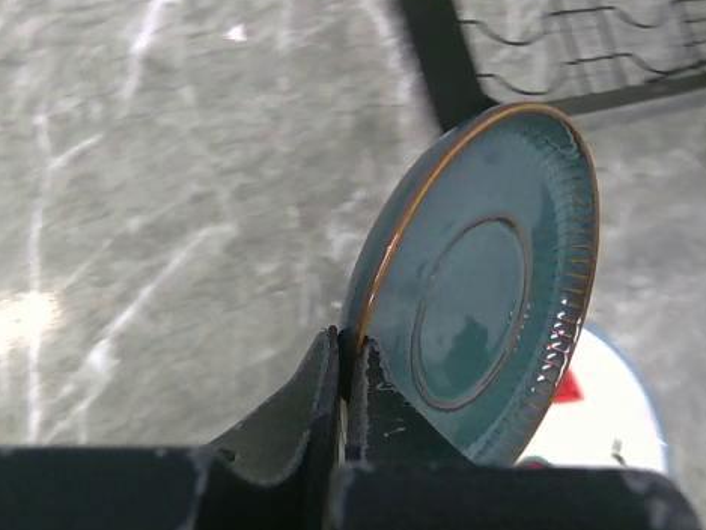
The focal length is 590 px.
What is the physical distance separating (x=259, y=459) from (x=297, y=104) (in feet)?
0.946

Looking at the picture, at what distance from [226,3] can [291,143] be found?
0.279ft

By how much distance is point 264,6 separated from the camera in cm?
34.0

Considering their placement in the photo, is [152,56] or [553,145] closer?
[553,145]

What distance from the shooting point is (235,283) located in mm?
307

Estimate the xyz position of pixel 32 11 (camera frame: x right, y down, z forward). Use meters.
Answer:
(-0.155, -0.123, 0.293)

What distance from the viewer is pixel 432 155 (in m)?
0.151

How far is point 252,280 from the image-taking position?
311mm

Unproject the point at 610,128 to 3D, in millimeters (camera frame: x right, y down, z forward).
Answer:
(191, -101, 431)

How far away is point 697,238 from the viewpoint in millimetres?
448

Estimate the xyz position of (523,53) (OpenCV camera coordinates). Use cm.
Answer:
(11.9, -14.7, 40.7)

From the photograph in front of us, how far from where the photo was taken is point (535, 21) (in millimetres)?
416

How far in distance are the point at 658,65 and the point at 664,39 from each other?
27mm

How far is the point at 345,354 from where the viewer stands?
0.132 m

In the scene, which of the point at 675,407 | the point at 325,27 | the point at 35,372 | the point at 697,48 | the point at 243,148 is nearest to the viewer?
the point at 35,372

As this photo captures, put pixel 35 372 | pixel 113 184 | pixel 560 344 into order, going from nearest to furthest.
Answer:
pixel 560 344, pixel 35 372, pixel 113 184

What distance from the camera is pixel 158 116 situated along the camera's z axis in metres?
0.307

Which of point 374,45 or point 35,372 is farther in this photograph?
point 374,45

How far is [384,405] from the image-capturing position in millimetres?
97

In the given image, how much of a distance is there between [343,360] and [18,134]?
23.2 centimetres

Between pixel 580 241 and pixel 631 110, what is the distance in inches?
10.90

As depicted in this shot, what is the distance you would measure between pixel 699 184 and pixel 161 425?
43.2 centimetres

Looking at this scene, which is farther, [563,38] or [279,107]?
[563,38]
